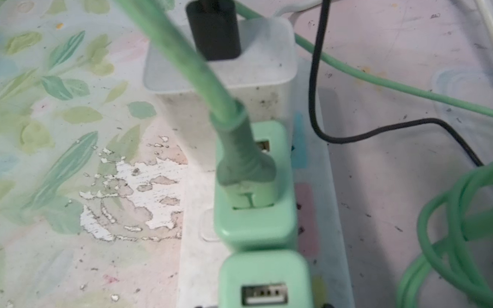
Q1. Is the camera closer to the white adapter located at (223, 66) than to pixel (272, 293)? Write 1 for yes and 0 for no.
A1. 0

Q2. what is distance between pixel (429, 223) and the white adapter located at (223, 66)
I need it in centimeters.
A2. Somewhere around 13.7 centimeters.

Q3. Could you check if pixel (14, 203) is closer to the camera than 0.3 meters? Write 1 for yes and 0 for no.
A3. 1

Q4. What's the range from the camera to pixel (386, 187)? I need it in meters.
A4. About 0.147 meters.

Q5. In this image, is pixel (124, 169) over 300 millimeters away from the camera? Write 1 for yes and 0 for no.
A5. 0

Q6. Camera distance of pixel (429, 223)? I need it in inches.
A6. I'd say 5.3 inches.

